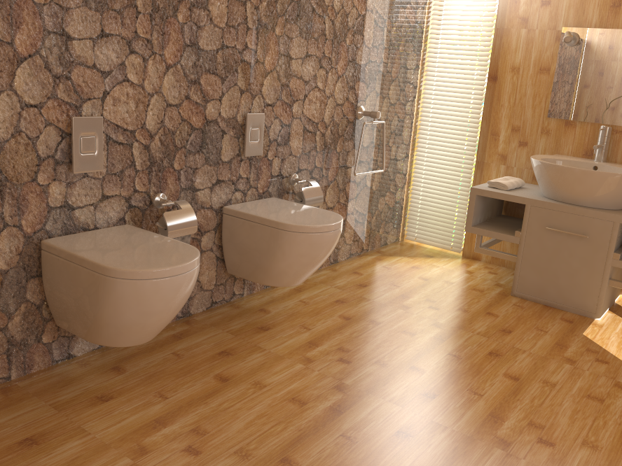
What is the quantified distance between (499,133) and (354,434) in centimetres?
246

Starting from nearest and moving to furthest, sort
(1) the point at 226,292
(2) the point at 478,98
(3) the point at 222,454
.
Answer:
(3) the point at 222,454
(1) the point at 226,292
(2) the point at 478,98

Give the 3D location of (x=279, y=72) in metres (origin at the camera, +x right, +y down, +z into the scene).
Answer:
(-0.15, -0.77, 2.98)

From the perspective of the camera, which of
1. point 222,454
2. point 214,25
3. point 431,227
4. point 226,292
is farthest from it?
point 431,227

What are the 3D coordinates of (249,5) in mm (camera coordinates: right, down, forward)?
(-272, -1003, 2718)

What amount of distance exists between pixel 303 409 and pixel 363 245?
6.27 feet

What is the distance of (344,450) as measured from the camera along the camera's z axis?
1.99 metres

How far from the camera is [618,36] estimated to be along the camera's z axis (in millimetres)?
3388

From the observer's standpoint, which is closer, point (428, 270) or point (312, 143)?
point (312, 143)

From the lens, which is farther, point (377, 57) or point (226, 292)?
point (377, 57)

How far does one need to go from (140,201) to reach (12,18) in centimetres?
81

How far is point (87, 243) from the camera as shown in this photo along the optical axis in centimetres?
218

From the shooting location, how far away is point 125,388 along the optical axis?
2.25 meters

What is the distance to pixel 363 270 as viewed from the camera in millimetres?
3742

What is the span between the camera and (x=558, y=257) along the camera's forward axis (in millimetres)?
3310

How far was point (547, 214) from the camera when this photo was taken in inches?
130

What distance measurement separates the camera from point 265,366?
8.16 ft

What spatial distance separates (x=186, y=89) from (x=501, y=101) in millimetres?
2156

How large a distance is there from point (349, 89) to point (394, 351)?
1.54 m

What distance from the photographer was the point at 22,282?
2167 mm

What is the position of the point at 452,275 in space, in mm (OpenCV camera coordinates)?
(863, 259, 3781)

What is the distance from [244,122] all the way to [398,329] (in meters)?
1.21

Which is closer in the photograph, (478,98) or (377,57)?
(377,57)
